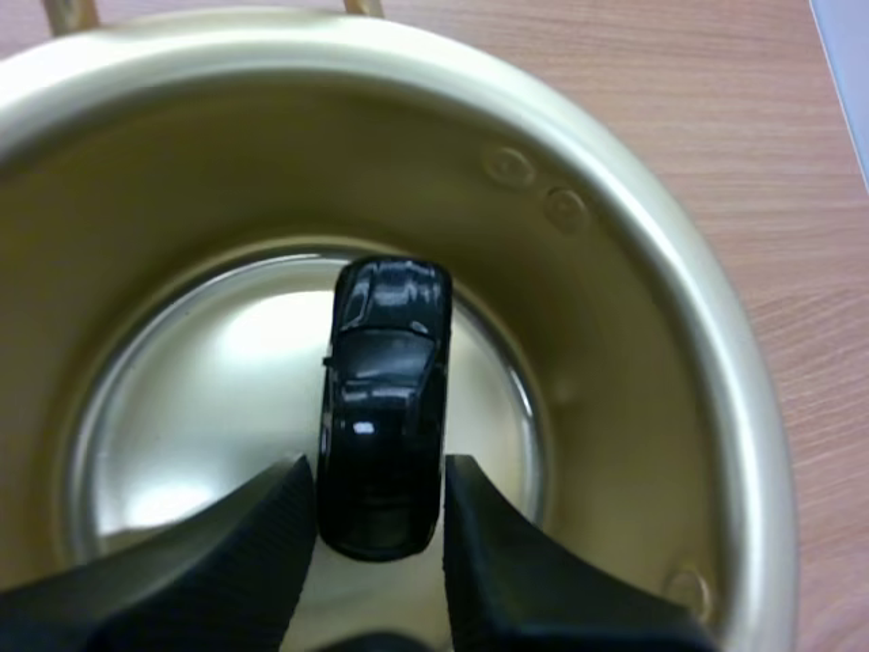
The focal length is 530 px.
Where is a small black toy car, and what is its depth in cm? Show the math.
Location: (387, 374)
Endpoints: (373, 562), (392, 257)
Span in the image = √((392 - 373)² + (562 - 257)²) = 306 px
True span ≈ 6.5 cm
Depth = focal length · true span / span in the image = 530 · 6.5 / 306 = 11.3 cm
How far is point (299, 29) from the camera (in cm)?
9.7
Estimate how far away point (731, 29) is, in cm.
21.8
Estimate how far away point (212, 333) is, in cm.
13.9
